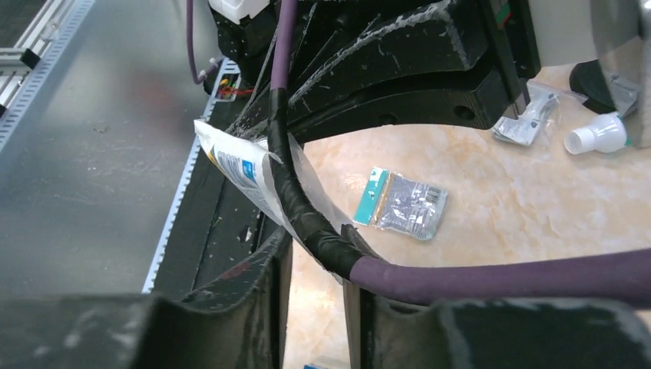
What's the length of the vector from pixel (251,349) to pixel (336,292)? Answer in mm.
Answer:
334 mm
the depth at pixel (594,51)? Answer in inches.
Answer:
4.1 in
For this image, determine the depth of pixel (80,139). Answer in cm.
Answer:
52.8 cm
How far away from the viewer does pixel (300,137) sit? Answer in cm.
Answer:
15.0 cm
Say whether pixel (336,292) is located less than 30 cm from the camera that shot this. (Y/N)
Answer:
N
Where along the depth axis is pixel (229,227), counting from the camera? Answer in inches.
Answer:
16.9 in
